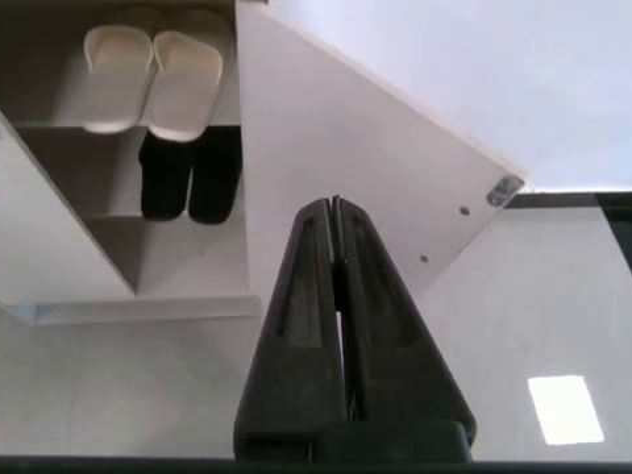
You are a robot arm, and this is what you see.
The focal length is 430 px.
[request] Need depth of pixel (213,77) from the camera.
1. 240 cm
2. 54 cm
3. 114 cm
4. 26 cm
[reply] 2. 54 cm
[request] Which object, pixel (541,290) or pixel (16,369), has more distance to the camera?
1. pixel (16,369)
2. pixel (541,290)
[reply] 2. pixel (541,290)
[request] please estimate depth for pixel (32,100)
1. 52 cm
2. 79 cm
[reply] 1. 52 cm
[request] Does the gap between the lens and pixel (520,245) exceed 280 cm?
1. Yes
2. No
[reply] 2. No
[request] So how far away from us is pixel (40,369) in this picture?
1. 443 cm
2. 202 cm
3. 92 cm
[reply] 3. 92 cm
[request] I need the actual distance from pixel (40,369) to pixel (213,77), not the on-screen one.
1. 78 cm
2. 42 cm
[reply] 1. 78 cm
